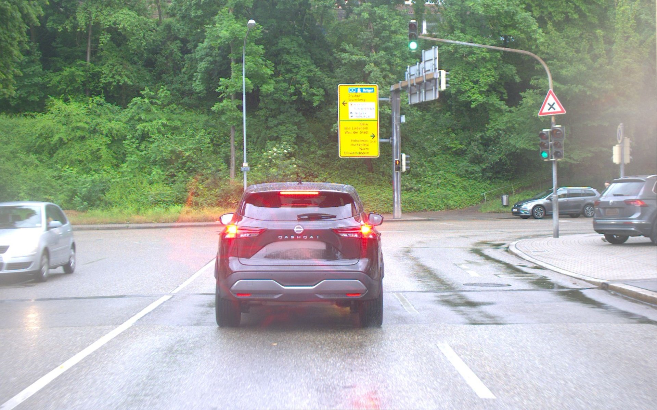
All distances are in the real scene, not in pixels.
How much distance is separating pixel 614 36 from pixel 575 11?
6.03m

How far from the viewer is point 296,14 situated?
6171cm

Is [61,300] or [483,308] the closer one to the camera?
[483,308]

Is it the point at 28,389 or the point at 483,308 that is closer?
the point at 28,389

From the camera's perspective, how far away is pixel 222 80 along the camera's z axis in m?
69.5

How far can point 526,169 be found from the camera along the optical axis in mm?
66226

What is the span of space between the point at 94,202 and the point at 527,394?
5125cm

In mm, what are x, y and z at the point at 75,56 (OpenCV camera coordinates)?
(-14784, -8478, 69148)

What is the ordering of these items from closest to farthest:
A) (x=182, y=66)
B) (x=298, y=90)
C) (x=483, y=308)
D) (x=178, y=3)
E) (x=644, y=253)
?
1. (x=483, y=308)
2. (x=644, y=253)
3. (x=298, y=90)
4. (x=182, y=66)
5. (x=178, y=3)

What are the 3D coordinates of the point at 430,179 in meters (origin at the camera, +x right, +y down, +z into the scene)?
(5.63, -1.12, 63.43)

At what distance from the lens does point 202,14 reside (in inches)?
2411

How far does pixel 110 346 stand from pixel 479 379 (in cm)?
389

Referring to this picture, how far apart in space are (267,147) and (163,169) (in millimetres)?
5779

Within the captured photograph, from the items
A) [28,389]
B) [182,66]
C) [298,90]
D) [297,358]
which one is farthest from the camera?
[182,66]

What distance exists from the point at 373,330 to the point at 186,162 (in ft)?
162

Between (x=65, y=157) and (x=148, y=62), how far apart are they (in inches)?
577

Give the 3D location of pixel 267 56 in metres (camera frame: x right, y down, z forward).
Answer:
(-2.95, -7.24, 59.07)

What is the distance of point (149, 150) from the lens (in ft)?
202

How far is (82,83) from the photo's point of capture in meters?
67.1

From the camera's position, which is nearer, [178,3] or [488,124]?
[488,124]

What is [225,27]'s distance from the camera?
71828 millimetres

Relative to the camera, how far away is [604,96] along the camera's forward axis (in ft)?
195

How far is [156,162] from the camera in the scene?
62.1m
